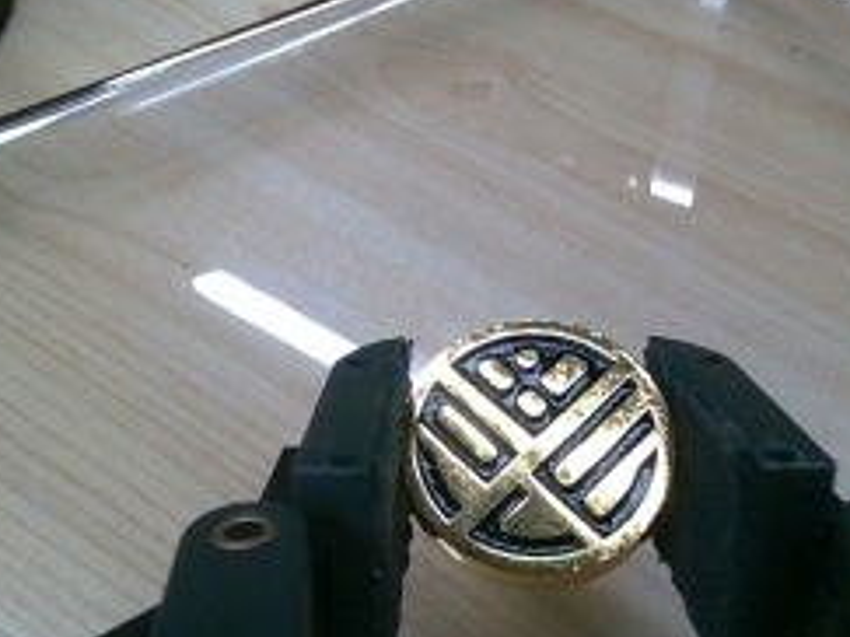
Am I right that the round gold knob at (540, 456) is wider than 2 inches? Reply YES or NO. NO
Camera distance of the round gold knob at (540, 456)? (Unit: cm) 7.8
